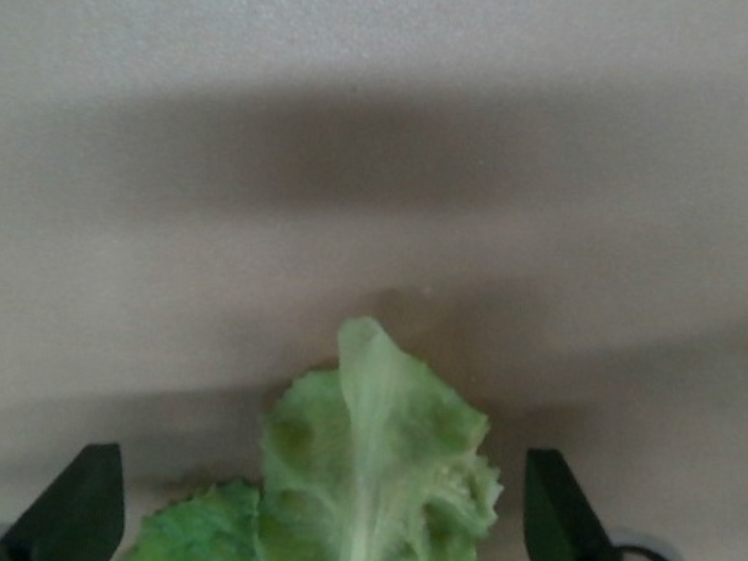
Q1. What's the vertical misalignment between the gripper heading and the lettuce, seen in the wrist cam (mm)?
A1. Down: 19 mm

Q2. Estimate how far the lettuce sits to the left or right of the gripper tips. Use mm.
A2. Right: 6 mm

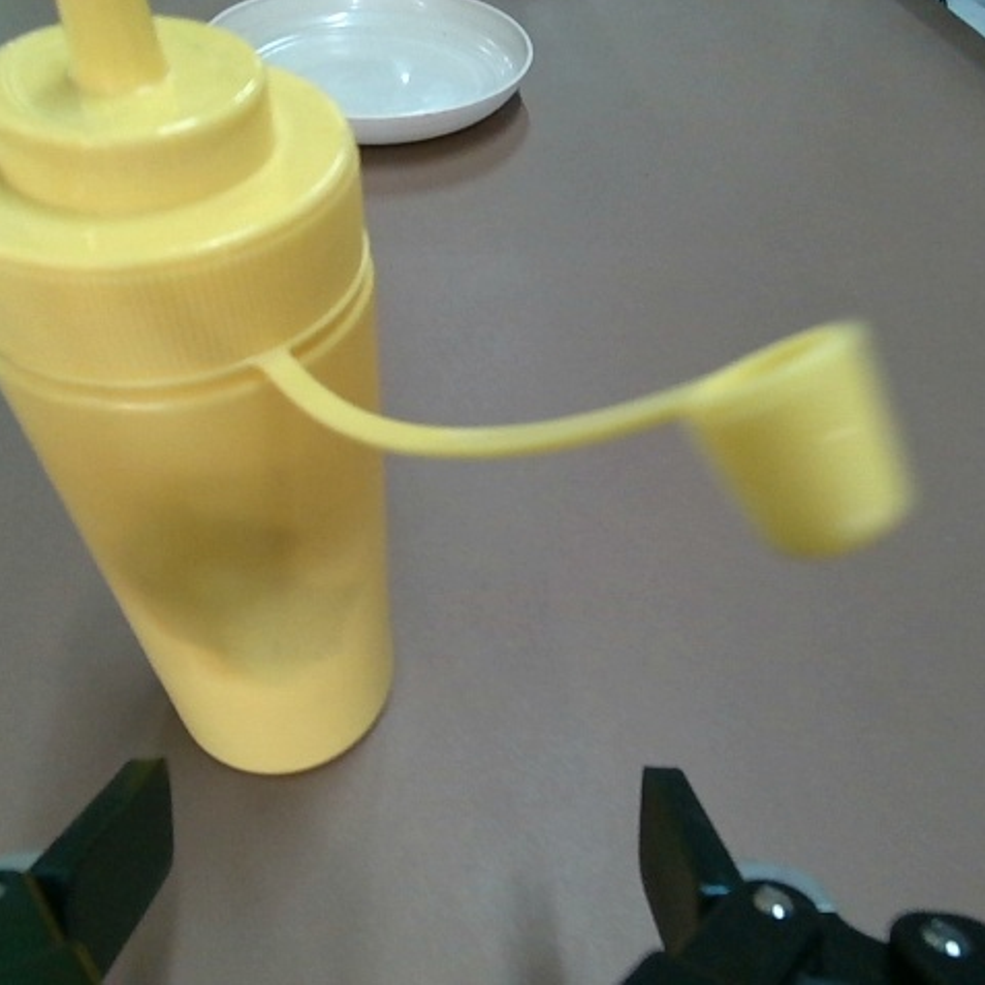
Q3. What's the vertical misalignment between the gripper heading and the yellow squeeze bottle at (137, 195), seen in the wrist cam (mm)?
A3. Up: 104 mm

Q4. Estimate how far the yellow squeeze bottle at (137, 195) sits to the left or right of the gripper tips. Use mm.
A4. Left: 31 mm

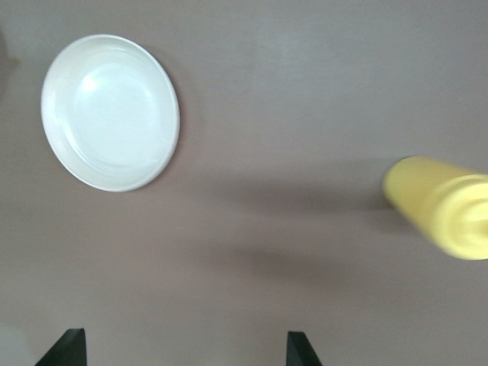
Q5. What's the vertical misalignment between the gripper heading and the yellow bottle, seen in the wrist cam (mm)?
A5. Up: 59 mm

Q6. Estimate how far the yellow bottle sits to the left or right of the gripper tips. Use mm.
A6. Right: 193 mm

